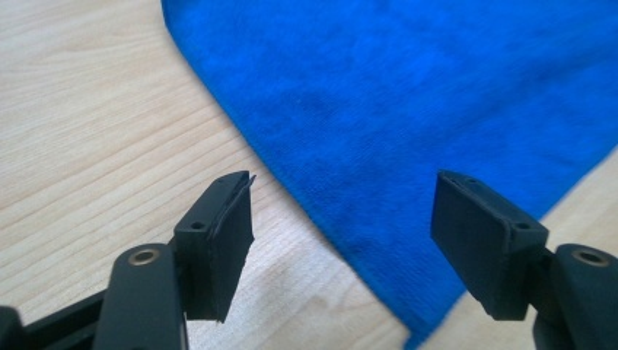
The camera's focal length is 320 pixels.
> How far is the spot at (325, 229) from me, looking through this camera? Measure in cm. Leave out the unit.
14.5
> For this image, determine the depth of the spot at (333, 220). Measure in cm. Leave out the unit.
14.7
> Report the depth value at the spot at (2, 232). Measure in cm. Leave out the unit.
14.6
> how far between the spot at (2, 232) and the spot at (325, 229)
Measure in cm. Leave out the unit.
15.0
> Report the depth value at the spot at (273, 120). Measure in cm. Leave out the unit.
17.7
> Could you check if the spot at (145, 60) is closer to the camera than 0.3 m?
Yes
